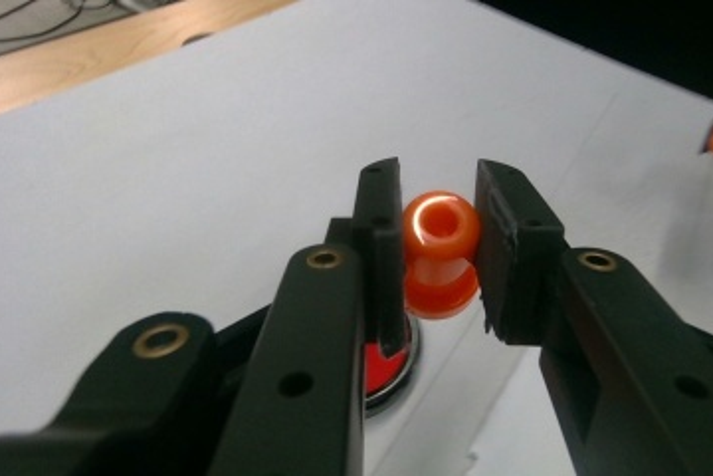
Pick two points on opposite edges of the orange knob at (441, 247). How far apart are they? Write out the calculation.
Actual size ≈ 3.1 cm
Opposite edges: (441, 191), (441, 318)
Size in the image = 318 - 191 = 127 px
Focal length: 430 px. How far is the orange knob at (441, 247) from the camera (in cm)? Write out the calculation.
Distance from the camera = focal length × actual size / size in the image = 430 × 3.1 / 127 = 10.5 cm
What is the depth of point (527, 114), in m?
0.345
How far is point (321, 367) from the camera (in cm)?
5.3
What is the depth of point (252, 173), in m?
0.256
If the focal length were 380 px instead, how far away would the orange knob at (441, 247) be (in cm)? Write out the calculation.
Distance from the camera = focal length × actual size / size in the image = 380 × 3.1 / 127 = 9.3 cm
